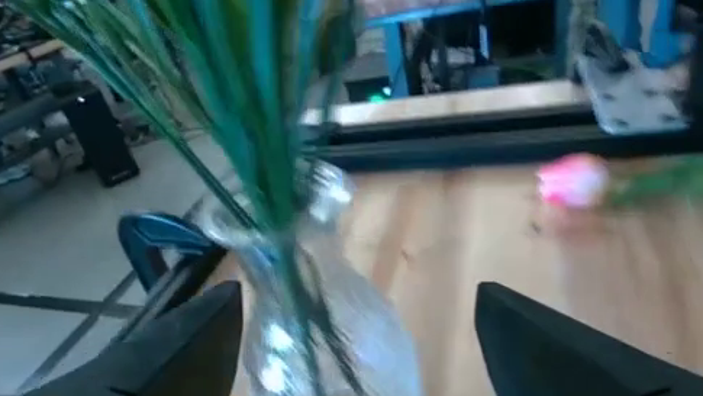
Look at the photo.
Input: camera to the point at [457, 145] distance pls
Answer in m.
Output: 0.41
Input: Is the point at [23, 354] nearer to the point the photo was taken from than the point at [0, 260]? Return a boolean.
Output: true
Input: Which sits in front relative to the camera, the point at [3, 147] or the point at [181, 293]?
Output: point at [181, 293]
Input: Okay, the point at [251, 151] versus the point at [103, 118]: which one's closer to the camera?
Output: point at [251, 151]
